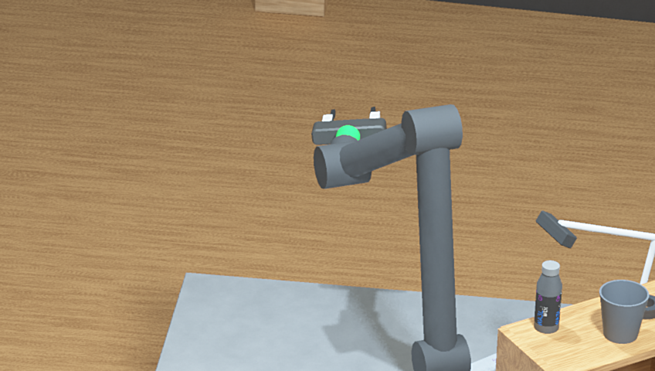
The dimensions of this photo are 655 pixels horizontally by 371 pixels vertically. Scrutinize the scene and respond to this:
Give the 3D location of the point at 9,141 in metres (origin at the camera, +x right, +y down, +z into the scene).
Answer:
(-0.845, -0.118, 7.372)

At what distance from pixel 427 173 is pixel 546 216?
22.6cm

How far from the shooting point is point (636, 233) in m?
5.024

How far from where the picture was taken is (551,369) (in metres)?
4.720

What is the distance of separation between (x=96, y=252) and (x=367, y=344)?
1705 millimetres

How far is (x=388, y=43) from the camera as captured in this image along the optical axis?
25.949ft

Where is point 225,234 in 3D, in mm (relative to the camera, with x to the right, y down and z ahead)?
(-256, 123, 6983)

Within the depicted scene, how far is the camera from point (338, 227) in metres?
7.025

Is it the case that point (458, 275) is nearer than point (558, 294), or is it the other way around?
point (558, 294)

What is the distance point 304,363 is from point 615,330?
0.730 metres

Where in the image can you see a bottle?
[548,299]

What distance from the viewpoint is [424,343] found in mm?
5084

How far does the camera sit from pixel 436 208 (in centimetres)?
499.0

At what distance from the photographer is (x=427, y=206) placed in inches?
196.53

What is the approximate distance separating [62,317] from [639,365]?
6.518 feet

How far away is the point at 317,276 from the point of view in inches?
268.57

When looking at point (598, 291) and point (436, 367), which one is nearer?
point (436, 367)
